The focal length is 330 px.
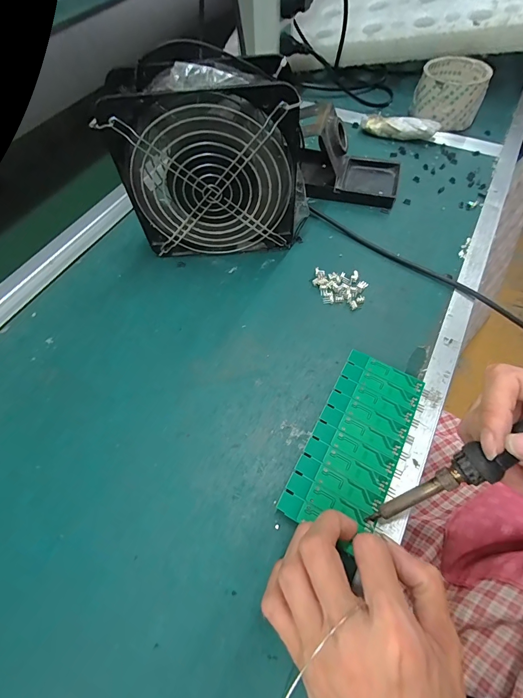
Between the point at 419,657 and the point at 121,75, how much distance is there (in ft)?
1.341

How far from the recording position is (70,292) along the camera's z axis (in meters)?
0.339

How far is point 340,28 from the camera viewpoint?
495mm

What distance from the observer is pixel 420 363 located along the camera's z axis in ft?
0.930

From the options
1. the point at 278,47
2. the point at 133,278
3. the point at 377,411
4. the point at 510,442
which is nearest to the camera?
the point at 510,442

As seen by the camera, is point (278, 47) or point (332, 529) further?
point (278, 47)

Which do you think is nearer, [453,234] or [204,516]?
[204,516]

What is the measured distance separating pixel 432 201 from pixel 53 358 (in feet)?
1.447

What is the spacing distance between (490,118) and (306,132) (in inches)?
13.15

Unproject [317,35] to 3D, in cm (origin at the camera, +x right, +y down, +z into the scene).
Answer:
(8.6, -48.3, 50.9)

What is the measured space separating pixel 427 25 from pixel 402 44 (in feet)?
0.125

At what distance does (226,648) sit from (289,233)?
1.100 ft

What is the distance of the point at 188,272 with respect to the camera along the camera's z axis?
346mm

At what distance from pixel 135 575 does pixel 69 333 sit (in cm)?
21.4

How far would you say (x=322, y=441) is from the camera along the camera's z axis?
242 mm

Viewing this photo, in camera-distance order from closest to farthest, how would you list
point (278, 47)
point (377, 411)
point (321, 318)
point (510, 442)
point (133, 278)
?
point (510, 442)
point (377, 411)
point (321, 318)
point (133, 278)
point (278, 47)

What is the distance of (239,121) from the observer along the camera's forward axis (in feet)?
0.811

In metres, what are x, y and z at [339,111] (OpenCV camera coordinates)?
(0.118, -0.358, 0.498)

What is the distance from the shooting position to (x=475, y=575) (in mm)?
319

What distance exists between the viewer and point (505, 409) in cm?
18.1

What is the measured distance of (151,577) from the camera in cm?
21.5

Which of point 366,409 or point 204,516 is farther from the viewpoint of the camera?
point 366,409

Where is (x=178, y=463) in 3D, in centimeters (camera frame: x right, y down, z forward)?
(-6.3, 8.6, 24.8)
